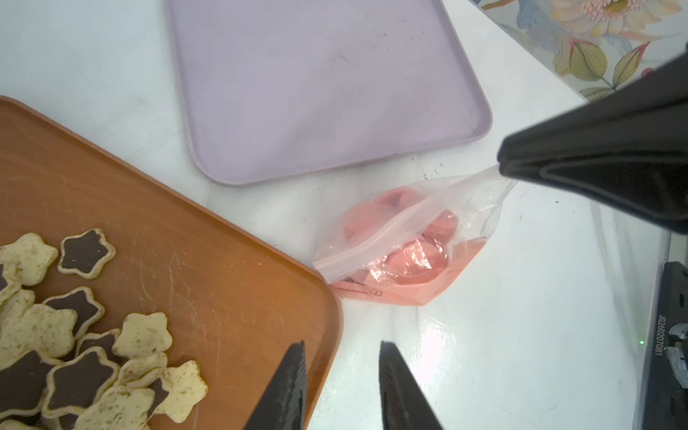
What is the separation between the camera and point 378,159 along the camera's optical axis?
0.27 m

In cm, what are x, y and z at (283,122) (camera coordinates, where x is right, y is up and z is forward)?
(-5.5, 7.8, 25.5)

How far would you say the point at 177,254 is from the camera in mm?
208

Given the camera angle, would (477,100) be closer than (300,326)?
No

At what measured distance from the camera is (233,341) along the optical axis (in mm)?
204

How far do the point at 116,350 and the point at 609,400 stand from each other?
15.78 inches

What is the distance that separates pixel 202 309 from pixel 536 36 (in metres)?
0.56

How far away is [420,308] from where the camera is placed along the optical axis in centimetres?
24.8

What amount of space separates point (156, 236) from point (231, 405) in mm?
119

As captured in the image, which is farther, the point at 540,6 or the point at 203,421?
the point at 540,6

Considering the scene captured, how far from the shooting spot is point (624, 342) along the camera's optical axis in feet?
0.97

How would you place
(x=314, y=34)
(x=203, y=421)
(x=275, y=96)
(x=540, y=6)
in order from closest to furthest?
(x=203, y=421), (x=275, y=96), (x=314, y=34), (x=540, y=6)

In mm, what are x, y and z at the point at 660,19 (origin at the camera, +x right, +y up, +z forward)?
(400, 232, 348)

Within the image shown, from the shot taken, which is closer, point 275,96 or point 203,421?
point 203,421

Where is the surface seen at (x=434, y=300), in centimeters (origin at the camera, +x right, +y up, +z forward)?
(7.8, -6.9, 25.4)

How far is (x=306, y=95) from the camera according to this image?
0.27 meters

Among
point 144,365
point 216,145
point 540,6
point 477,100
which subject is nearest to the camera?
point 144,365

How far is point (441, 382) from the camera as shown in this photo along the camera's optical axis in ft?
0.78

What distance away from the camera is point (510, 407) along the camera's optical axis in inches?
9.74

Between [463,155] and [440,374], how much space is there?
19.7 cm

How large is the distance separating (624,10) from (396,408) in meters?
0.54

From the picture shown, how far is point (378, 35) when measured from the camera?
1.028ft

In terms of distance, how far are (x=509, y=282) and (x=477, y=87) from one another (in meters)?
0.20
